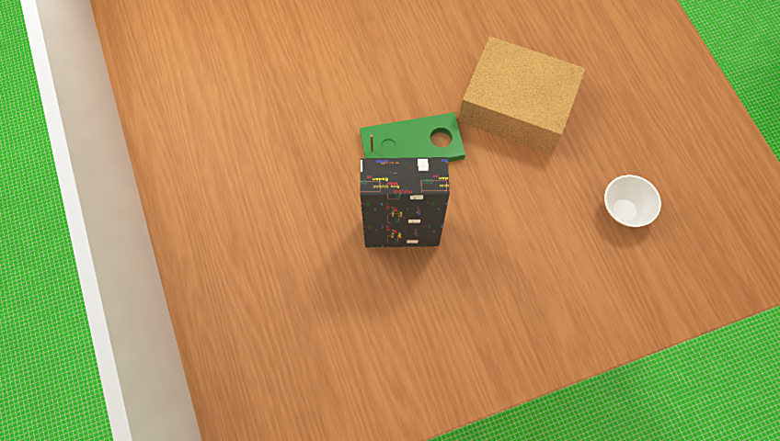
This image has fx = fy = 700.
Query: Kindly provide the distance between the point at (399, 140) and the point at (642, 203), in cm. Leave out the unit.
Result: 46
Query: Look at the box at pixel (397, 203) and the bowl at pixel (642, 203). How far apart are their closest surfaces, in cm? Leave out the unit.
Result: 29
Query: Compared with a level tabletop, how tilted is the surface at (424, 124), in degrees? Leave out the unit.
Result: 0
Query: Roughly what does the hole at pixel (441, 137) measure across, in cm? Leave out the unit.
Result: 4
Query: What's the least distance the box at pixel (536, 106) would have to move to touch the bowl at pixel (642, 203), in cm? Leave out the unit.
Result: 12
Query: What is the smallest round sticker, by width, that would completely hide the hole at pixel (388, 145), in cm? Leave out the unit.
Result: 3
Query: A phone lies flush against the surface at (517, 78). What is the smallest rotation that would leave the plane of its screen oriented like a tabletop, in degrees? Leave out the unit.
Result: 0
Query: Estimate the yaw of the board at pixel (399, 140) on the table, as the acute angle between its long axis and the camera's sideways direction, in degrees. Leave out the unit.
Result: 11
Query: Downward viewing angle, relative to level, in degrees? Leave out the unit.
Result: 69
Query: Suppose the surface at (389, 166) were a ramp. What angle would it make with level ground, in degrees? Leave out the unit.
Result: 0
